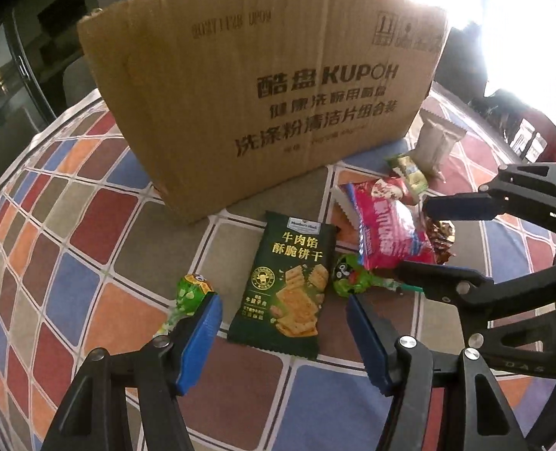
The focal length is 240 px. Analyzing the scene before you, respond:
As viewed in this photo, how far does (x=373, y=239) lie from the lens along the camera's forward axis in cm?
11.6

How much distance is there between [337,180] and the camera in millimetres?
182

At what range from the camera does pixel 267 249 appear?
0.140m

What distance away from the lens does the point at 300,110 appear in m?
0.123

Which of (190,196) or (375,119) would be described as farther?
(375,119)

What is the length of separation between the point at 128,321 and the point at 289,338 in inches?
4.39

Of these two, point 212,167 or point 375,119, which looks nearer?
point 212,167

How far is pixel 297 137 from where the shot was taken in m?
0.143

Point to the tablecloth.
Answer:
(76, 220)

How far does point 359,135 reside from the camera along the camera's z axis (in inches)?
6.69

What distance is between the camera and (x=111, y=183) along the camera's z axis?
0.195 meters

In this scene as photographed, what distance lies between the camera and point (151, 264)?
0.151 meters

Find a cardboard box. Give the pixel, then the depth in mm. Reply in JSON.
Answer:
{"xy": [264, 90], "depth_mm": 102}

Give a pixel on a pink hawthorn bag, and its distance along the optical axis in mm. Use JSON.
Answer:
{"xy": [387, 232], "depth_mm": 117}

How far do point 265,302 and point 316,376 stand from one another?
5.4cm

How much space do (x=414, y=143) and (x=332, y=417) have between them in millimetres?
253

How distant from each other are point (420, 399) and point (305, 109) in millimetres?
144

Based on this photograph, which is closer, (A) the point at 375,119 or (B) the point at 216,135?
(B) the point at 216,135

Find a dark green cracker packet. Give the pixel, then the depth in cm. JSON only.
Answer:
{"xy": [291, 282], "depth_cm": 13.1}

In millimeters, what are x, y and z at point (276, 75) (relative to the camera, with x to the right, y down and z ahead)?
(-1, -72, 97)

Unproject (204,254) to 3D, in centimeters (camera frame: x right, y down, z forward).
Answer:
(-5.0, 1.9, 15.4)
